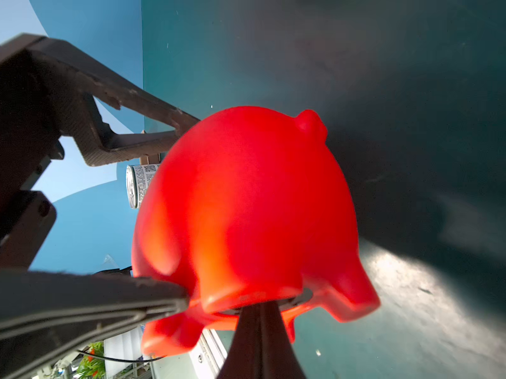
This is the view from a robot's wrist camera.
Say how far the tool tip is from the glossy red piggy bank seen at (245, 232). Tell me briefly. The glossy red piggy bank seen at (245, 232) lies roughly 4.7 cm from the fingertips.
